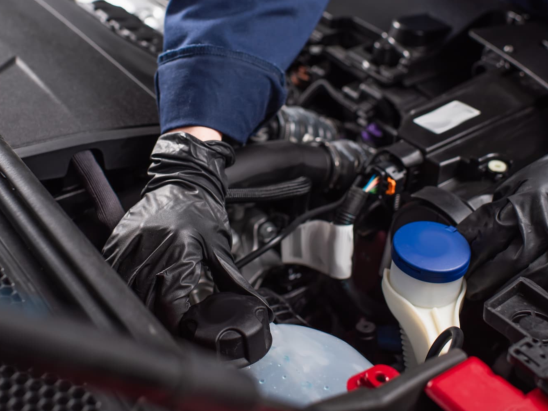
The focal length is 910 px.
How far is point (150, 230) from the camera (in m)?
0.821
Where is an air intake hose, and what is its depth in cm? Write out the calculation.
Pixel: (298, 164)
Edges: (226, 170), (367, 157)
Apparent size = √((367 − 226)² + (170 − 157)²) = 142 px
Physical size ≈ 15.3 cm
Depth = focal length × physical size / apparent size = 910 × 15.3 / 142 = 98.0 cm
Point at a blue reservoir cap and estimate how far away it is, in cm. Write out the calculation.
Pixel: (430, 251)
Edges: (391, 241), (469, 261)
Apparent size = √((469 − 391)² + (261 − 241)²) = 81 px
Physical size ≈ 7.3 cm
Depth = focal length × physical size / apparent size = 910 × 7.3 / 81 = 82.0 cm
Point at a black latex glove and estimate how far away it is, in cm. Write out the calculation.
Pixel: (177, 228)
Edges: (161, 319), (194, 137)
Apparent size = √((194 − 161)² + (319 − 137)²) = 185 px
Physical size ≈ 16.8 cm
Depth = focal length × physical size / apparent size = 910 × 16.8 / 185 = 82.6 cm
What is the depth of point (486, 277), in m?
0.843
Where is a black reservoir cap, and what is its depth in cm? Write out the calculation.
Pixel: (229, 328)
Edges: (183, 315), (271, 338)
Apparent size = √((271 − 183)² + (338 − 315)²) = 91 px
Physical size ≈ 7.4 cm
Depth = focal length × physical size / apparent size = 910 × 7.4 / 91 = 74.0 cm
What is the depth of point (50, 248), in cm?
67.0
